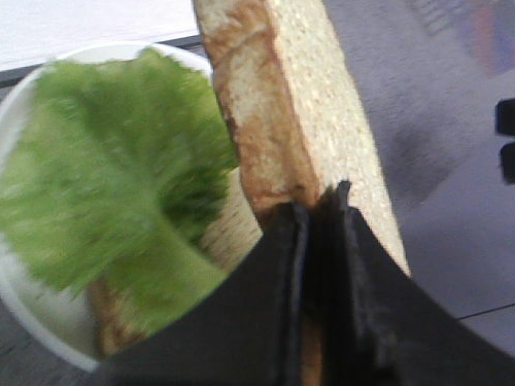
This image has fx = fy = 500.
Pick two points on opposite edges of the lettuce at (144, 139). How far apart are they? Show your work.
True span ≈ 12.3 cm
Opposite edges: (89, 282), (175, 62)
Span in pixels = √((175 − 89)² + (282 − 62)²) = 236 px
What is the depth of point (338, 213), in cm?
10.9
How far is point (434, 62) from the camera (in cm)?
59.7
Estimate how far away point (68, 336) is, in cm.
21.3
